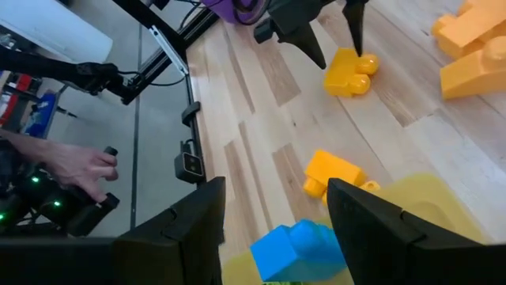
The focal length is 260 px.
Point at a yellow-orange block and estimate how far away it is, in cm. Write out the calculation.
Pixel: (346, 82)
Edge pixels: (328, 68), (369, 79)
Size in the image = sqrt((369 - 328)^2 + (79 - 68)^2) = 42 px
Actual size: about 6.2 cm
Distance = focal length * actual size / size in the image = 260 * 6.2 / 42 = 38.4 cm
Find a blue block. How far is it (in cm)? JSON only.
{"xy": [297, 254], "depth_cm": 20.3}
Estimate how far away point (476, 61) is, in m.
0.261
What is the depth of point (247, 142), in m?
0.465
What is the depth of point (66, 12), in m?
3.549
